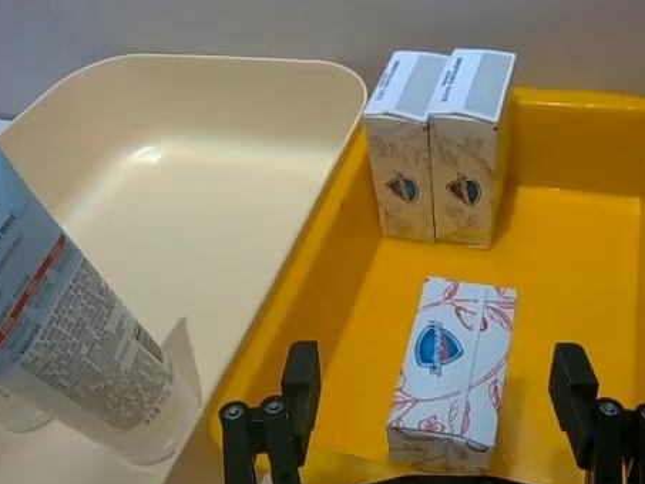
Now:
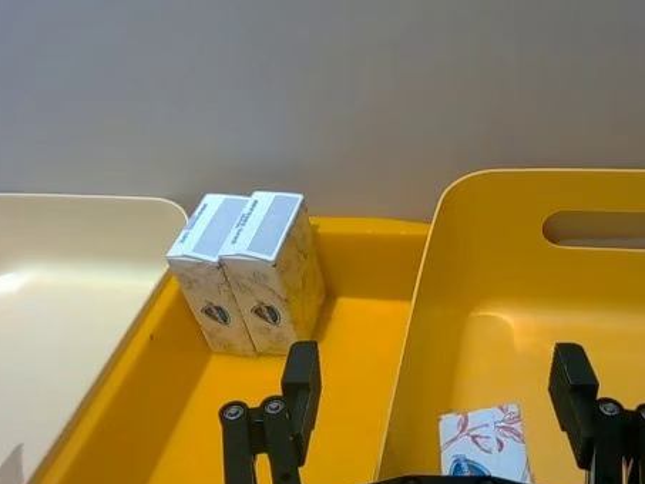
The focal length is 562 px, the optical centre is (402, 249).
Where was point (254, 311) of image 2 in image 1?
[450, 186]
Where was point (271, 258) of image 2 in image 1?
[493, 119]
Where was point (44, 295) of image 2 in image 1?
[187, 170]
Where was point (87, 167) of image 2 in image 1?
[249, 21]
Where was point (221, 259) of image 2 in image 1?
[430, 119]
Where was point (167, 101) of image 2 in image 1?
out of view
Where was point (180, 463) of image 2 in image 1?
[361, 349]
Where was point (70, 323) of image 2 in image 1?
[218, 200]
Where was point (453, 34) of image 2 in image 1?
out of view
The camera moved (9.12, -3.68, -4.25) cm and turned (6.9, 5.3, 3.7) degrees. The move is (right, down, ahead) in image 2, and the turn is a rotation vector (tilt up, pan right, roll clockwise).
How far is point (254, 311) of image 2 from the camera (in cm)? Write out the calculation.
Match in image 1: (450, 186)
Lens distortion: small
Without the rotation = (450, 186) rotated by (-6.9, -5.3, -3.7) degrees = (396, 253)
Disparity in x = 396 - 254 = 142 px
Pixels from centre = 396 - 402 = -6 px
Depth = (focal length * move right - pixels from centre * move ahead) / disparity = (562 * 9.12 - (-6) * (-4.25)) / 142 = (5125.44 - 25.5) / 142 = 5099.94 / 142 = 35.9 cm
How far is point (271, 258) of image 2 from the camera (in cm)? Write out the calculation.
Match in image 1: (493, 119)
Lens distortion: small
Without the rotation = (493, 119) rotated by (-6.9, -5.3, -3.7) degrees = (433, 186)
Disparity in x = 433 - 271 = 162 px
Pixels from centre = 433 - 402 = 31 px
Depth = (focal length * move right - pixels from centre * move ahead) / disparity = (562 * 9.12 - 31 * (-4.25)) / 162 = (5125.44 - (-131.75)) / 162 = 5257.19 / 162 = 32.5 cm
